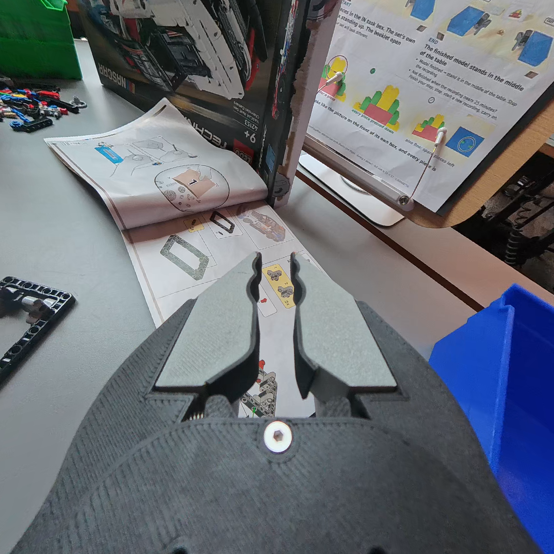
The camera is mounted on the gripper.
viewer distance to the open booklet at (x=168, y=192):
25.5 cm
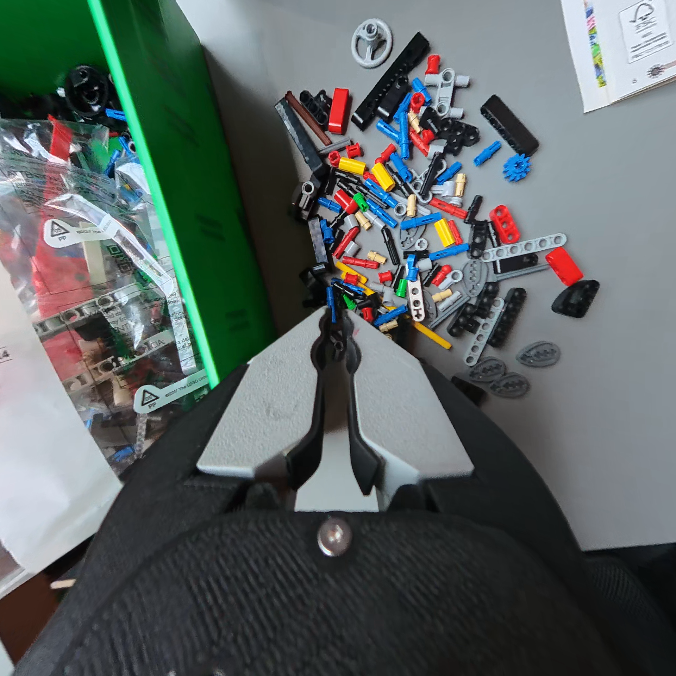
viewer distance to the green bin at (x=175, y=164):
11.6 cm
